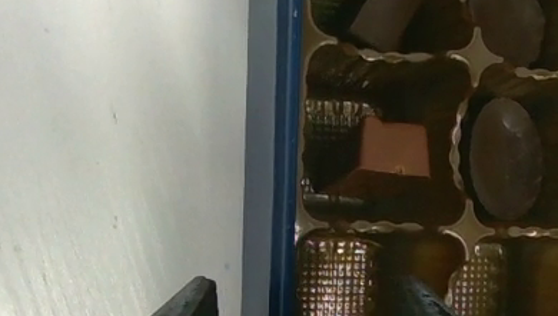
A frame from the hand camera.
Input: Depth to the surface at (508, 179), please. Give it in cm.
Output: 18.1 cm
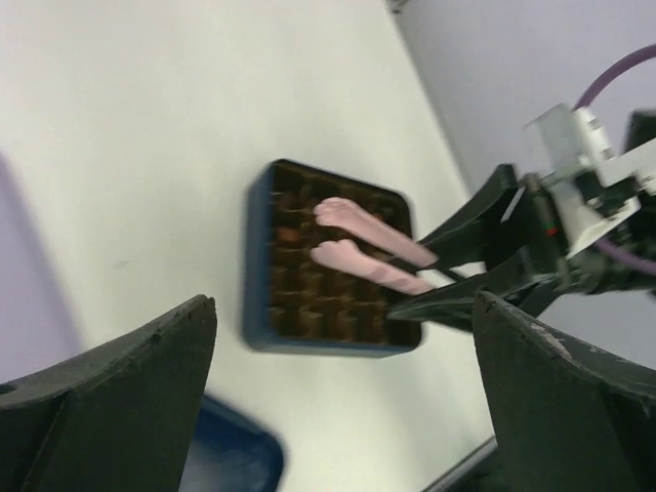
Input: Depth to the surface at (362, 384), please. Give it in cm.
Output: 47.2 cm
